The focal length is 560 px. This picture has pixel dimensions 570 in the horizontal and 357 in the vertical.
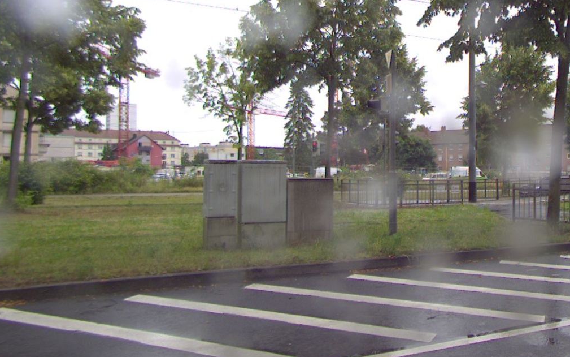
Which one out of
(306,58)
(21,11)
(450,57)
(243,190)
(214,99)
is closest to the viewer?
(243,190)

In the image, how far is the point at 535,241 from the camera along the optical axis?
8.84 m

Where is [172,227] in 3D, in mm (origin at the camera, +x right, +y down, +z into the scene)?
(-2270, 957, 12093)

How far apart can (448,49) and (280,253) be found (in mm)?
5022

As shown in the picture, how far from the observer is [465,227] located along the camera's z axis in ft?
35.9

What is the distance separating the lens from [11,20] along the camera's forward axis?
56.5ft

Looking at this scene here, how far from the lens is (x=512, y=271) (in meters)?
7.17

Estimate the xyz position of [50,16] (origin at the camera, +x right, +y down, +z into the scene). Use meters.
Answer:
(-7.13, -4.85, 18.57)

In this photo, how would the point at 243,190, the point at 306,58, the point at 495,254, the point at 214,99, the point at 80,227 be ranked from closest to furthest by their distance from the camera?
1. the point at 495,254
2. the point at 243,190
3. the point at 80,227
4. the point at 306,58
5. the point at 214,99

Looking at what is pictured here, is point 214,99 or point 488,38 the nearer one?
point 488,38

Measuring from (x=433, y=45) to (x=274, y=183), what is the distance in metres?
4.22

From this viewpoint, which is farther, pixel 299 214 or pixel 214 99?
pixel 214 99

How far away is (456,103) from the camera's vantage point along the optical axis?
39198 millimetres

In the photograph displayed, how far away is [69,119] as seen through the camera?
29397mm

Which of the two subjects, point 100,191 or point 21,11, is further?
point 100,191

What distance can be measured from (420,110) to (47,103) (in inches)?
818

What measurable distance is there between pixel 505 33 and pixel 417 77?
89.5 feet

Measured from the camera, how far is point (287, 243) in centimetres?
940

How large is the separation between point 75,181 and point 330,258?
33569 mm

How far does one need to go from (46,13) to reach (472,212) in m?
14.8

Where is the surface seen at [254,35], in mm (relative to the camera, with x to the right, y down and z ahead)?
(-984, -4625, 19071)

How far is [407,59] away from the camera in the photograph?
3431cm

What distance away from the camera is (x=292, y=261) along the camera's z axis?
293 inches
